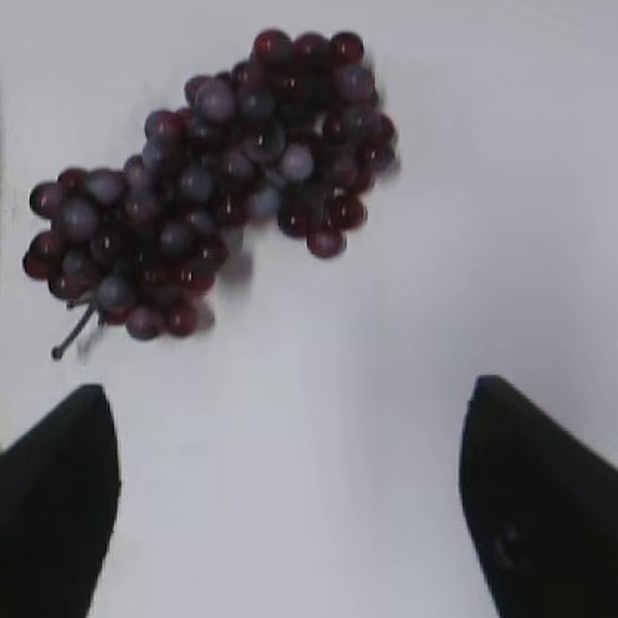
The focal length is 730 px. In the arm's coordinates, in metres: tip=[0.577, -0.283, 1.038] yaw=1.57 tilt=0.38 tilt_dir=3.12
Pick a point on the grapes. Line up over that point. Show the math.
Grapes: at (214, 177)
Going straight down, the gripper lands at: (282, 322)
Gap right in the image ≈ -0.028 m
Gap up in the image ≈ 0.064 m
Image right, in the arm's axes = (cos(yaw), sin(yaw)) = (cos(1.57), sin(1.57)) = (0.001, 1.000)
Image up, in the arm's axes = (-sin(yaw), cos(yaw)) = (-1.000, 0.001)
Move = gap right * image right + gap up * image up = -0.028 * (0.001, 1.000) + 0.064 * (-1.000, 0.001) = (-0.064, -0.028) m
Target = tip + move = (0.577, -0.283) + (-0.064, -0.028) = (0.513, -0.311) m
Length of the move = sqrt((-0.064)^2 + (-0.028)^2) = 0.070 m
Lined up already (within 0.02 m)? 0.070 >= 0.02, so no
